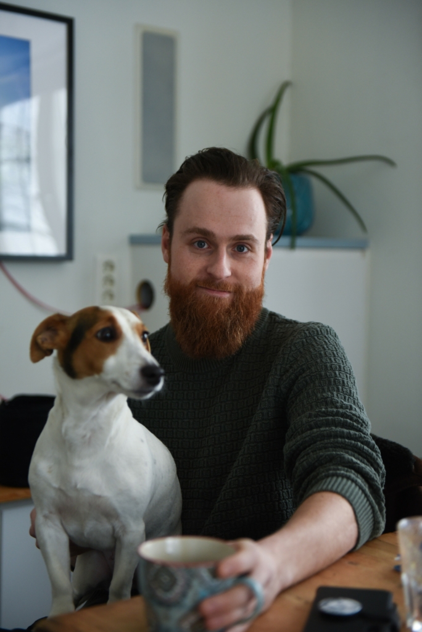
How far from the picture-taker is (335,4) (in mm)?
2297

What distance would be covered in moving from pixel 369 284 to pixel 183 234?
1209 mm

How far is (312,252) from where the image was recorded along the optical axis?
2.15 m

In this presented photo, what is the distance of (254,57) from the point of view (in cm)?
244

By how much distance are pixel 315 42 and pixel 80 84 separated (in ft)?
3.08

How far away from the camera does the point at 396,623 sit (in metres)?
0.58

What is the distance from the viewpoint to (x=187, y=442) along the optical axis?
1.13m

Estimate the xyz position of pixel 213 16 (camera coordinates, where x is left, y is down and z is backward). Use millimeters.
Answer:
(-10, -1128, -2336)

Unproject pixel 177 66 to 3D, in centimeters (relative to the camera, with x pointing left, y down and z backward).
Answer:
(12, -91, -227)

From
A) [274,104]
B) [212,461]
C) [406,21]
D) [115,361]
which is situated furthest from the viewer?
[274,104]

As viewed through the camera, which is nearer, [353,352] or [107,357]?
[107,357]

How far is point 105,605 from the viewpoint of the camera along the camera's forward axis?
2.22 feet

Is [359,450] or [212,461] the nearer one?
[359,450]

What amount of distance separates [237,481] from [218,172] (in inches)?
22.6

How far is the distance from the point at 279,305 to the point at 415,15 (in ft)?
3.39

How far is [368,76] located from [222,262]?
1366 millimetres

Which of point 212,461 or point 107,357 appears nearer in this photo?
point 107,357

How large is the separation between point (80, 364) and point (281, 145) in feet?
6.28

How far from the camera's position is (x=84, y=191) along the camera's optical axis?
84.7 inches

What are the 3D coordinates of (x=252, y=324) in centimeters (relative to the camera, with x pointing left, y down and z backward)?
(-8, 2, -120)

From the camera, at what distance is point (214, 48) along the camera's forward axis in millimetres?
2350

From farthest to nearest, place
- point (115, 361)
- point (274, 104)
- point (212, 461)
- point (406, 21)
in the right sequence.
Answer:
point (274, 104), point (406, 21), point (212, 461), point (115, 361)

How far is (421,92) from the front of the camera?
1981 millimetres
